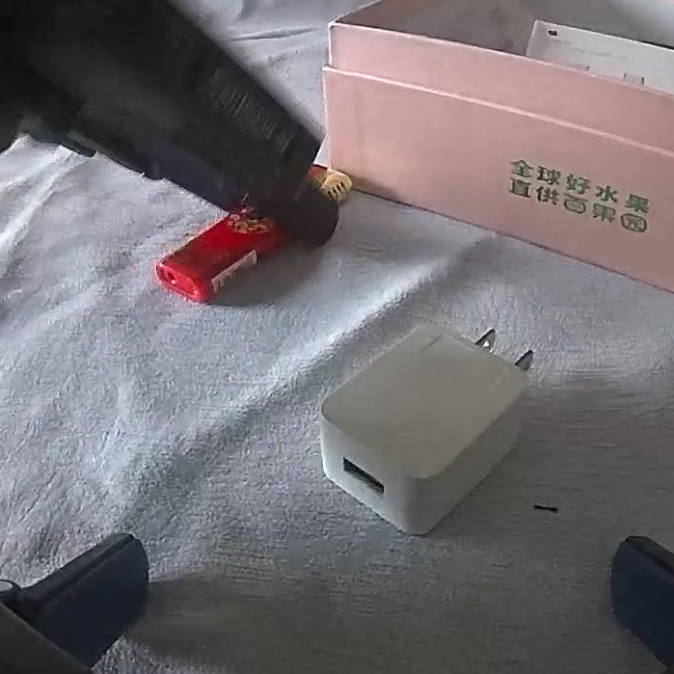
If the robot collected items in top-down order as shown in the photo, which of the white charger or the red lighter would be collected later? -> the white charger
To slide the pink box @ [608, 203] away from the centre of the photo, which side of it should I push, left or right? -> left
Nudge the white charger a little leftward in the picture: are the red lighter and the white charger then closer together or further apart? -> closer together
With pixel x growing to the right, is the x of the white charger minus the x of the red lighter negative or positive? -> positive
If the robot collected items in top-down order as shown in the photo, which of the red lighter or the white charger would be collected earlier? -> the red lighter
